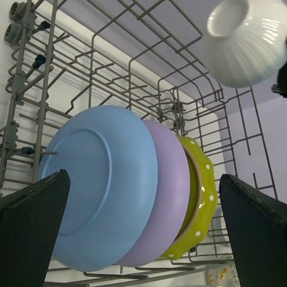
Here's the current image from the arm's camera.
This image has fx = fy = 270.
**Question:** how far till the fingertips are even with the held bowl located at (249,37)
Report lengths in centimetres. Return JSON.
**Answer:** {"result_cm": 20.1}

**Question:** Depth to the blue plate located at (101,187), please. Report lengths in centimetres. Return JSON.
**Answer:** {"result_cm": 27.0}

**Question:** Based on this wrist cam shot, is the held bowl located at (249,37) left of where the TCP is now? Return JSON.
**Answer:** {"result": false}

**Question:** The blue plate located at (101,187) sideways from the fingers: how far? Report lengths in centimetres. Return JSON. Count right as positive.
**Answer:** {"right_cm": -4.8}

